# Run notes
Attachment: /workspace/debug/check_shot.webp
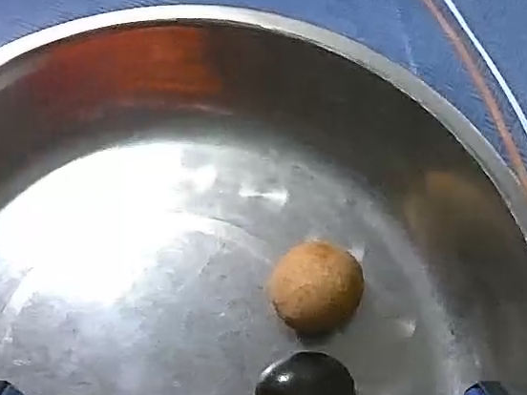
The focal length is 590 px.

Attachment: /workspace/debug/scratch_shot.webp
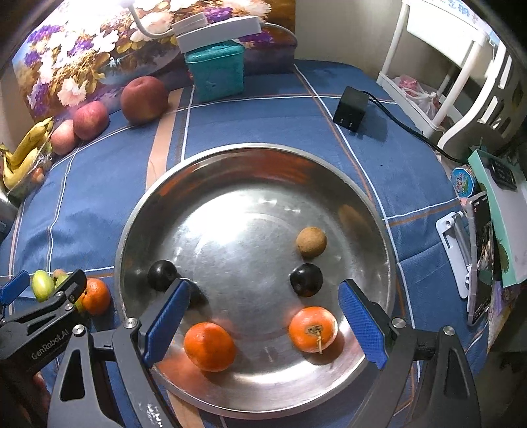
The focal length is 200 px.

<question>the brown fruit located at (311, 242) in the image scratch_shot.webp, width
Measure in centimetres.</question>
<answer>That'd be about 2.6 centimetres.</answer>
